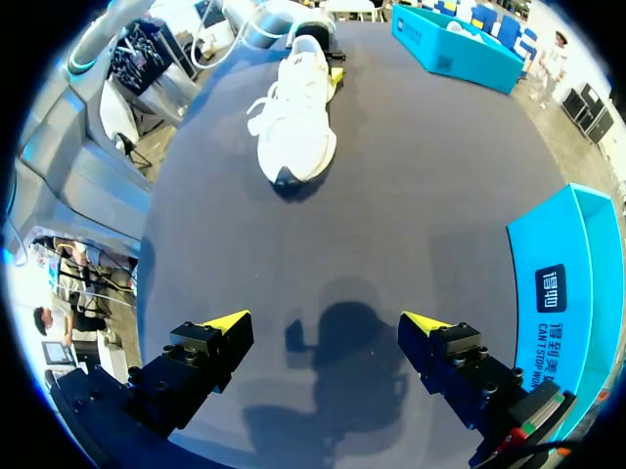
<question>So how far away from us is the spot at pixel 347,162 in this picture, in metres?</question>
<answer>approx. 0.273 m</answer>
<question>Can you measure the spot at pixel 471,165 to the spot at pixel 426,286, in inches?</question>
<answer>approx. 8.3 in</answer>
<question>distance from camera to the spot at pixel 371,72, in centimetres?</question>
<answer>approx. 33.8 cm</answer>
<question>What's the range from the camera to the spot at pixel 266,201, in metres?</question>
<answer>approx. 0.270 m</answer>
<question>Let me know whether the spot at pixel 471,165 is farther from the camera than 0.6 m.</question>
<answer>no</answer>
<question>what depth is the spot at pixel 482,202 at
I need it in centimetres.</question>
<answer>approx. 23.5 cm</answer>
